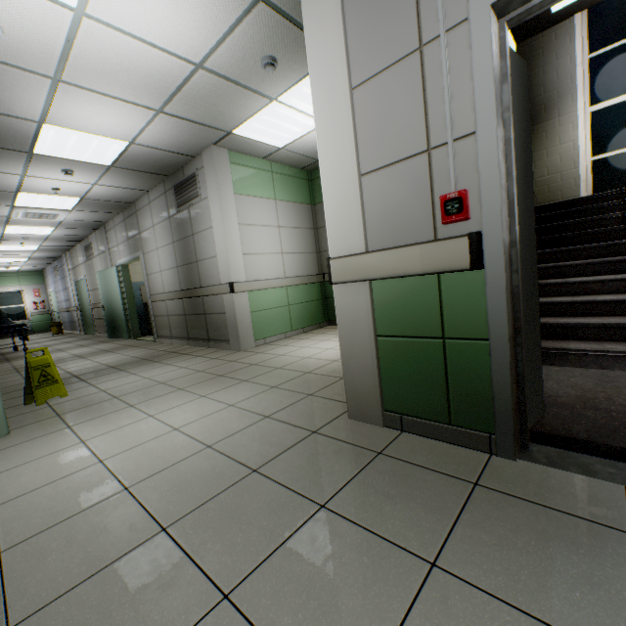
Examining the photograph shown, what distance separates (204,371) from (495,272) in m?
3.64

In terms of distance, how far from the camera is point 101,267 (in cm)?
975

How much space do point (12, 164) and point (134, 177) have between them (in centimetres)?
165

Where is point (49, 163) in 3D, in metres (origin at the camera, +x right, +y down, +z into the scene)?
(-4.09, -2.31, 4.86)

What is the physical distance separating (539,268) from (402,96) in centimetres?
309

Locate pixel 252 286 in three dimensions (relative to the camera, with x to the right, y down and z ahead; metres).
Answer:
(-1.03, -0.46, 5.38)

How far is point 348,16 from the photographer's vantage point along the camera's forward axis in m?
1.82

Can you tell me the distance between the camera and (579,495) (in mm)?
1295

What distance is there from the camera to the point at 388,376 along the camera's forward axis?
79.0 inches

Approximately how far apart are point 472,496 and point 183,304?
611 cm

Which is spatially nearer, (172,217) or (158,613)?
(158,613)

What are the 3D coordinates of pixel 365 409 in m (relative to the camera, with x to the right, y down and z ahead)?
(0.36, 0.66, 2.14)

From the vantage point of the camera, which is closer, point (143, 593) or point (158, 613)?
point (158, 613)

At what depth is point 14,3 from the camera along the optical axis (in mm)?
2309

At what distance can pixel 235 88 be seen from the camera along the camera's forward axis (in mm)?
3580

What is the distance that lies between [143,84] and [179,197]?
258cm

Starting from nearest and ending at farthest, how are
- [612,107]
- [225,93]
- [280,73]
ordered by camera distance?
[280,73] → [225,93] → [612,107]

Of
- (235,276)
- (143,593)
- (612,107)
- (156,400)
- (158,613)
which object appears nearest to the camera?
(158,613)

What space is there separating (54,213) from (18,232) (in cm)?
258

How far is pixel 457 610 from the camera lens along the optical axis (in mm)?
918

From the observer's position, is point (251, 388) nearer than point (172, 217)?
Yes

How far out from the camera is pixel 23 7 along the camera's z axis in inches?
92.4

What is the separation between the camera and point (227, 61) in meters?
3.14
